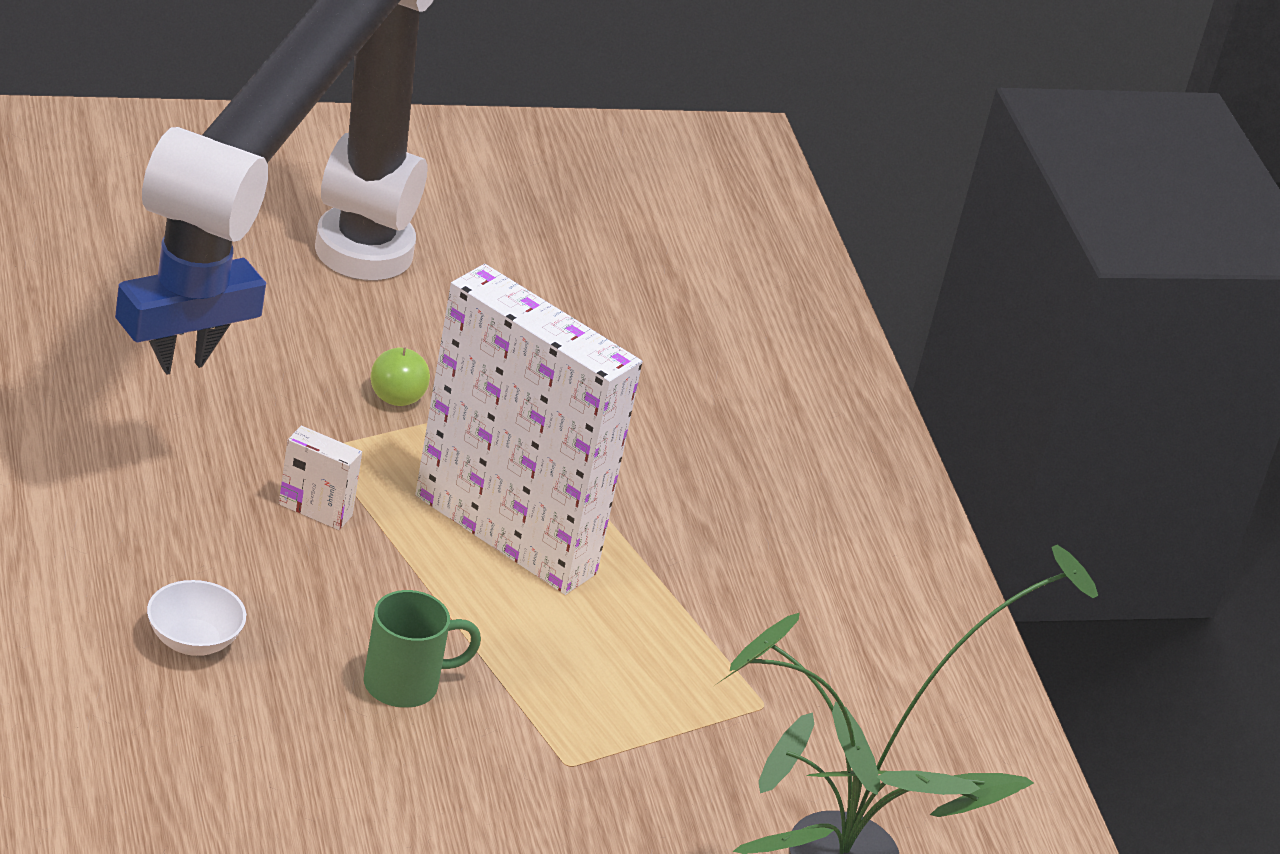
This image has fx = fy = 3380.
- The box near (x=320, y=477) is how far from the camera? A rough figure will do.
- 11 feet.
